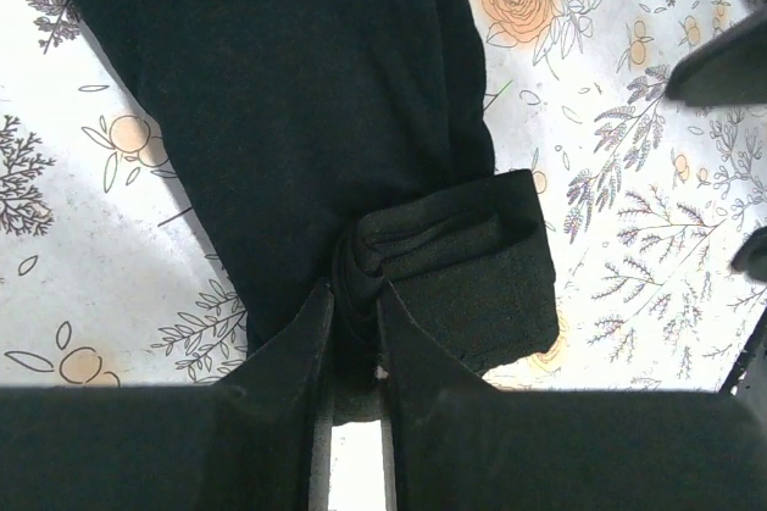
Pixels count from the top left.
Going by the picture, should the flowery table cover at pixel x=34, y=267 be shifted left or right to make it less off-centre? Right
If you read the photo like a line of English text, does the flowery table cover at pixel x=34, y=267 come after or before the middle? Before
